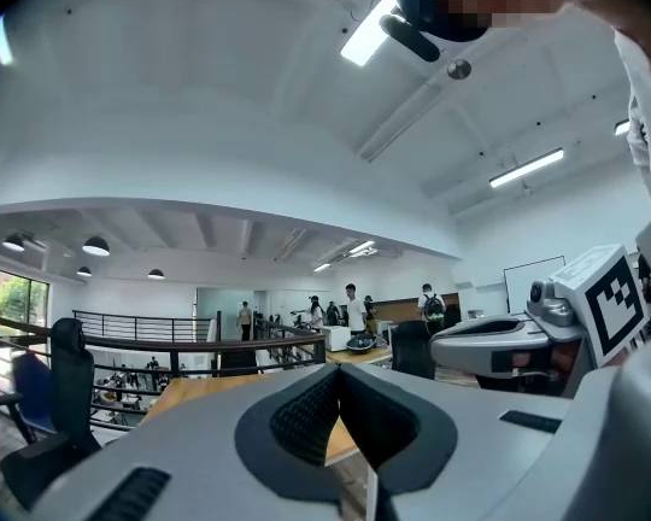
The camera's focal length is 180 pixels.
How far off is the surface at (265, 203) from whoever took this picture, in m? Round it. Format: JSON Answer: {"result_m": 1.67}
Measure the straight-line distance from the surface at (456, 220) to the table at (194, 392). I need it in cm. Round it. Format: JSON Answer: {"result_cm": 507}
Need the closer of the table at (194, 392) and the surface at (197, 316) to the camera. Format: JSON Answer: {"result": "table at (194, 392)"}
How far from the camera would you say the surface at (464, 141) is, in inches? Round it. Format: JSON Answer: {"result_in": 81}
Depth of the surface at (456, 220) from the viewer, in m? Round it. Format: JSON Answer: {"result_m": 3.65}
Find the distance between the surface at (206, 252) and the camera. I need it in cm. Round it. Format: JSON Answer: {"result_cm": 551}
